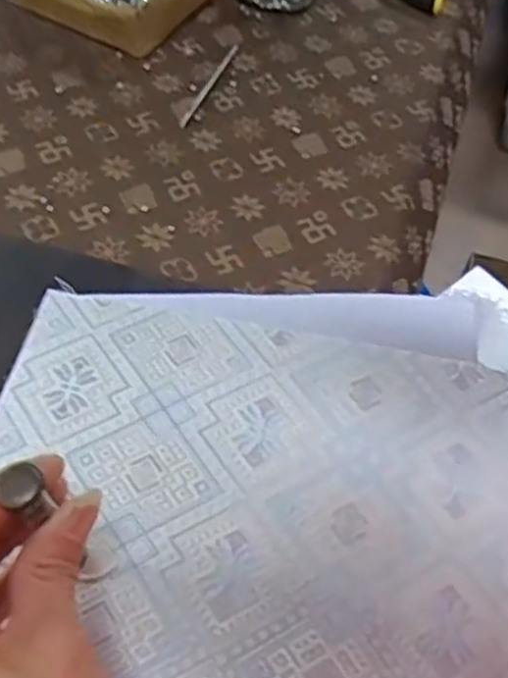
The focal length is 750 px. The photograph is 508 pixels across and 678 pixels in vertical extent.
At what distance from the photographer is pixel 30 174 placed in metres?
0.490

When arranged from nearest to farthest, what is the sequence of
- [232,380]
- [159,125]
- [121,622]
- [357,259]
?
[121,622], [232,380], [357,259], [159,125]

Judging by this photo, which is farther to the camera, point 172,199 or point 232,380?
point 172,199

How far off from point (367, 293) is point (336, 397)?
0.248 ft

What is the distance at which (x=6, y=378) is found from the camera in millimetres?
393

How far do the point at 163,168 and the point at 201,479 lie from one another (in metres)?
0.229

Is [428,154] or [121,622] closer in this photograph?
[121,622]

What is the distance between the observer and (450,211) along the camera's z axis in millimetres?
1513

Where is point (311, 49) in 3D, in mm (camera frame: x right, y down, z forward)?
(45, -224, 577)

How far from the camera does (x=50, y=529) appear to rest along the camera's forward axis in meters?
0.280

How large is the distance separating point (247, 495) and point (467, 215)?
127.2cm

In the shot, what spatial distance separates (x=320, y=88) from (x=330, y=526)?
333 mm

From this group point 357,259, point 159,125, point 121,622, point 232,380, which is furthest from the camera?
point 159,125

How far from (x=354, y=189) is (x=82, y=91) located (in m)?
0.208

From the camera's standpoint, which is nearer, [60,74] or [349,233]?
[349,233]

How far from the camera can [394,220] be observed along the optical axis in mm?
483

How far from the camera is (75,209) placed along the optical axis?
1.556ft

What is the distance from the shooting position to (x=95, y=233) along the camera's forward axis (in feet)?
1.523

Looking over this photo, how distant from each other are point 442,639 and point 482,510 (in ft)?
0.212

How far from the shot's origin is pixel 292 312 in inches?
16.64

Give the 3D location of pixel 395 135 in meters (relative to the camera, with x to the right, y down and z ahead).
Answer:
(0.100, -0.144, 0.525)

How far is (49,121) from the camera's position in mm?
517

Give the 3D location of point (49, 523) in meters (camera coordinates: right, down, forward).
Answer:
(-0.076, 0.069, 0.280)
